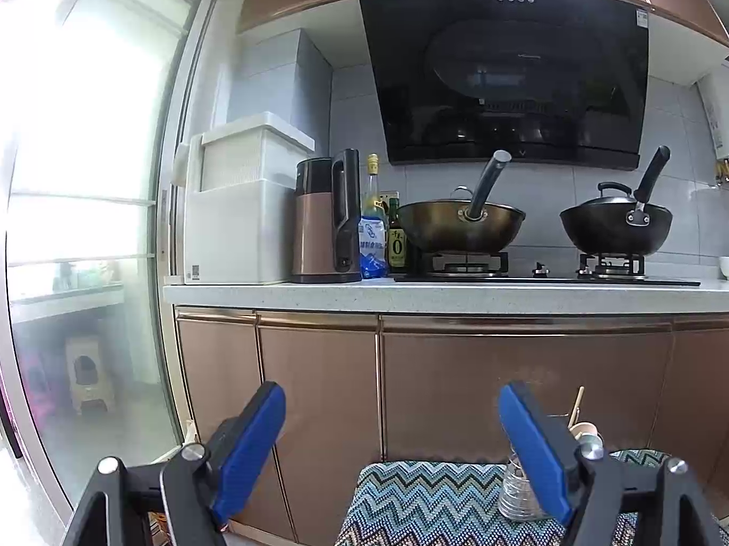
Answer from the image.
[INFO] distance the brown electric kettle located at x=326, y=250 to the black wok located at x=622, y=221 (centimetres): 64
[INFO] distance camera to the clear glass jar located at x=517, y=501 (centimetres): 38
